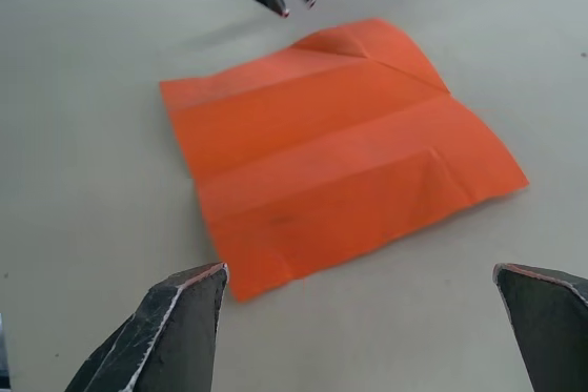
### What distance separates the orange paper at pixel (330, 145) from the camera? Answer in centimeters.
About 22.2 centimeters.

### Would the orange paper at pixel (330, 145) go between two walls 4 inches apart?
Nope.

